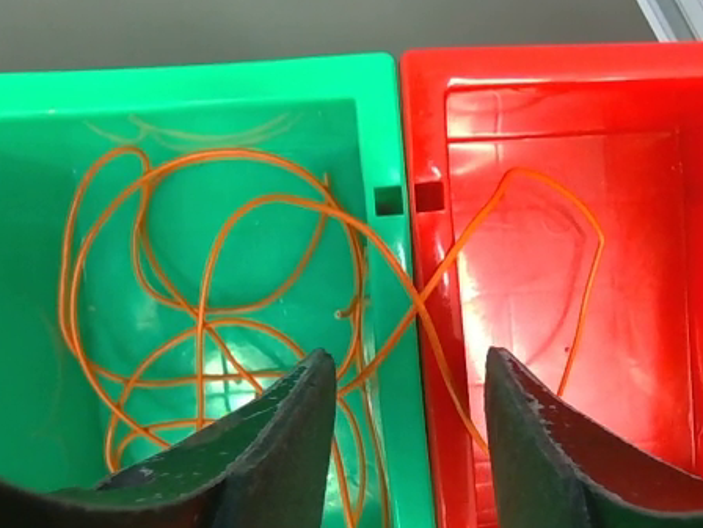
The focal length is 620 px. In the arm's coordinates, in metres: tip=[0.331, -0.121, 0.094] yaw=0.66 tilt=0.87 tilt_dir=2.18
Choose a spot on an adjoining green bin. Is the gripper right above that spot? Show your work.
Adjoining green bin: pixel (11, 410)
Where the gripper would land: (409, 362)
Gap right in the image ≈ -0.108 m
Gap up in the image ≈ -0.018 m
Image right, in the arm's axes = (cos(yaw), sin(yaw)) = (cos(0.66), sin(0.66)) = (0.790, 0.613)
Image up, in the arm's axes = (-sin(yaw), cos(yaw)) = (-0.613, 0.790)
Move = gap right * image right + gap up * image up = -0.108 * (0.790, 0.613) + (-0.018) * (-0.613, 0.790) = (-0.074, -0.080) m
Goal = tip + move = (0.331, -0.121) + (-0.074, -0.080) = (0.257, -0.201) m
Length of the move = sqrt((-0.074)^2 + (-0.080)^2) = 0.109 m
Lined up (within 0.02 m)? 0.109 >= 0.02, so no
